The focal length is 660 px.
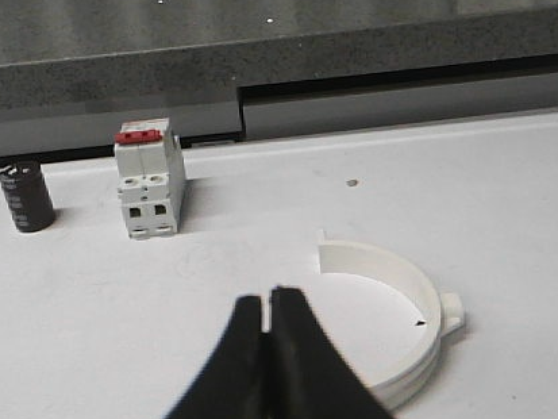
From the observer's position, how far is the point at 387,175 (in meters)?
0.52

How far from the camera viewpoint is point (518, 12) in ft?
1.74

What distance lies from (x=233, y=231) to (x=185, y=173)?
0.08 meters

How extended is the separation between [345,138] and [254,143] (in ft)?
0.26

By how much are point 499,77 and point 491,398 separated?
326 mm

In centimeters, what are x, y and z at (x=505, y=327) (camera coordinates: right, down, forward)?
(12.2, 6.3, 36.9)

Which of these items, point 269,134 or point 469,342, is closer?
point 469,342

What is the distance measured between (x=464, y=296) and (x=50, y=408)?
234mm

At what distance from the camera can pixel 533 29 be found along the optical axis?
53.7 cm

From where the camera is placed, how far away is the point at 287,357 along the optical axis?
0.304ft

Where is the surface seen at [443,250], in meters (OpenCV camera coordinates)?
(0.105, 0.026, 0.432)

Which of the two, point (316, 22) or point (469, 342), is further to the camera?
point (316, 22)

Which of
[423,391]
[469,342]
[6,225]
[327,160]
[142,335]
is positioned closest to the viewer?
[423,391]

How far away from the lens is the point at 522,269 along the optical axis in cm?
40.9

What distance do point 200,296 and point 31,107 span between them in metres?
0.25

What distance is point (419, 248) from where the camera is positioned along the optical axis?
43.6cm

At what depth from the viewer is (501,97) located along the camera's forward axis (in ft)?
1.91

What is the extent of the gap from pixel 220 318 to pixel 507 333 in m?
0.16

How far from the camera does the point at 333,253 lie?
16.37 inches

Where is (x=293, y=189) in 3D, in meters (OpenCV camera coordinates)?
(0.011, -0.015, 0.513)

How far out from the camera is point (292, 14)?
58.7 cm

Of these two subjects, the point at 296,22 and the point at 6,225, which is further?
the point at 296,22

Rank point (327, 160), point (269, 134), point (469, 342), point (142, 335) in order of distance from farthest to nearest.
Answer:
point (269, 134)
point (327, 160)
point (142, 335)
point (469, 342)
